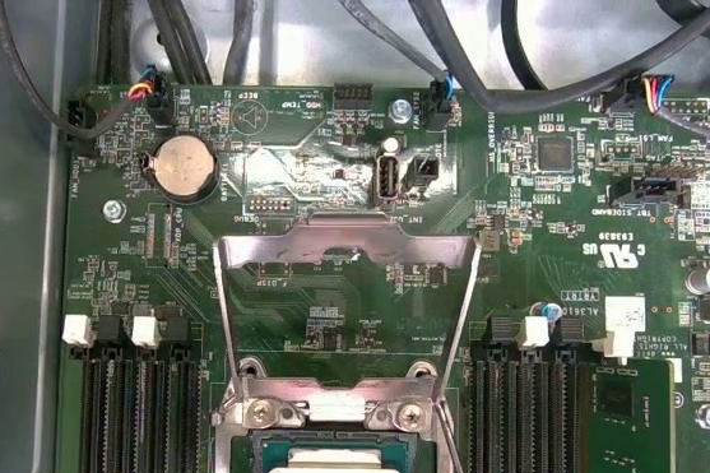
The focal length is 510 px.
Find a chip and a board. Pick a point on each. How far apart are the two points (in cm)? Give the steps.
Chip: pixel (553, 156), depth ≈ 16.7 cm
Board: pixel (523, 181), depth ≈ 16.7 cm
Offset across the image ≈ 1.3 cm
Depth offset = 16.7 − 16.7 = 0.0 cm
Straight-line distance = √(offset across the image² + depth offset²) = √(1.3² + 0.0²) = 1.3 cm
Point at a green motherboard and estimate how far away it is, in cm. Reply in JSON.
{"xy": [585, 445], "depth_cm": 15.4}
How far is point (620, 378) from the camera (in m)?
0.143
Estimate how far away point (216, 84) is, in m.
0.171
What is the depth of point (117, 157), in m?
0.169
